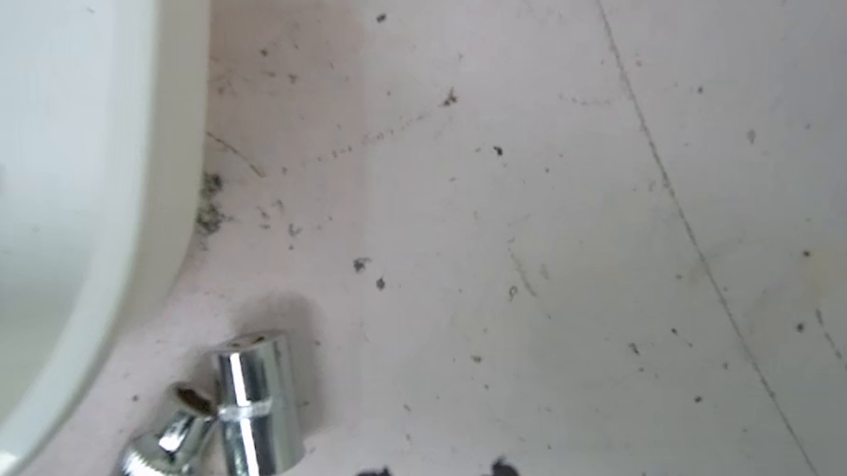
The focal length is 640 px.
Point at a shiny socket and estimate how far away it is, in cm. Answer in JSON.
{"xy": [257, 392], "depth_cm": 13.7}
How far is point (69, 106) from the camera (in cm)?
14.9
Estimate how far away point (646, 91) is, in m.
0.158
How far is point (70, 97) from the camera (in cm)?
14.9
